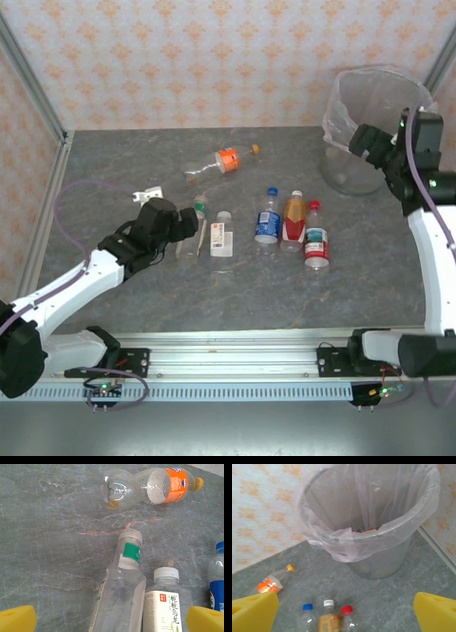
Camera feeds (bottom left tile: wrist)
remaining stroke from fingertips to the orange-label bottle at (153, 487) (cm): 25.4
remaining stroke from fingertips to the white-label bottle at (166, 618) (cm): 8.1
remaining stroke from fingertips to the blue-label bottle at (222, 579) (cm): 15.8
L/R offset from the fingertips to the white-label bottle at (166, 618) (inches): right 3.0
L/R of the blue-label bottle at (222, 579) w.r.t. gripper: right
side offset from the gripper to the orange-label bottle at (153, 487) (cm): right 8.1
